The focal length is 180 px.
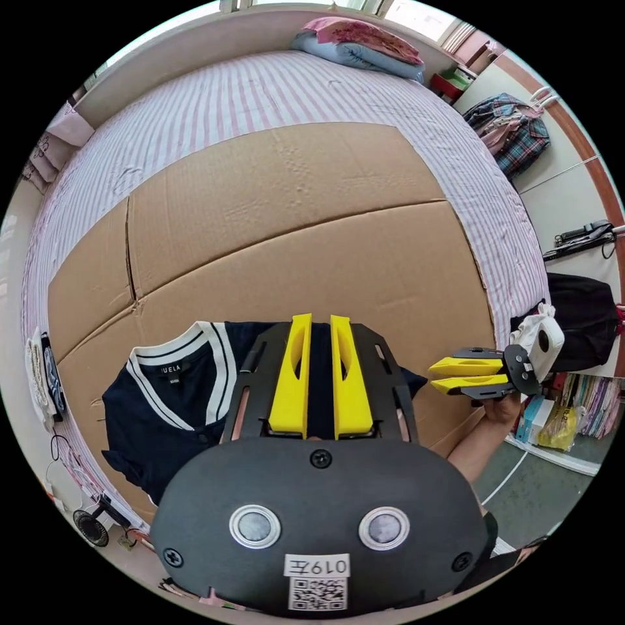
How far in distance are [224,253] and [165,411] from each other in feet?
1.10

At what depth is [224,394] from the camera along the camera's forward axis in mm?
285

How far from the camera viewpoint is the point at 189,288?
29.0 cm

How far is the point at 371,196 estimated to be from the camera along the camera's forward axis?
33.8 cm

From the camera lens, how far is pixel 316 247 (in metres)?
0.32

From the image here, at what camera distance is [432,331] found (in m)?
0.35

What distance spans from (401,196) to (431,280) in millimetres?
210

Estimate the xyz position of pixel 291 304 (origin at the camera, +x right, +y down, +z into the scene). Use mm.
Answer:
(-41, -21, 314)

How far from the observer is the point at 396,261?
34.3 centimetres

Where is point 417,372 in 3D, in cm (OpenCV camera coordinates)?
(21.7, 11.7, 34.2)

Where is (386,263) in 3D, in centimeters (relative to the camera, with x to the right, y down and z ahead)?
(14.2, -10.4, 33.9)

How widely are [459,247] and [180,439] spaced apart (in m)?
0.79

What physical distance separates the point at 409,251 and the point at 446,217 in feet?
0.62

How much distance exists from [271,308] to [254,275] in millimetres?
65

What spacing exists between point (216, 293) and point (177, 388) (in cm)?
19.6

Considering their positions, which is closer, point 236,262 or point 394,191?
point 236,262

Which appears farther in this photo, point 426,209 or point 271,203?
point 426,209

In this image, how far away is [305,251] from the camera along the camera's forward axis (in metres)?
0.32

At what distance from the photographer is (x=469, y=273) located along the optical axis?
370mm

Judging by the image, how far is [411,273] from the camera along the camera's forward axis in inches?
13.64
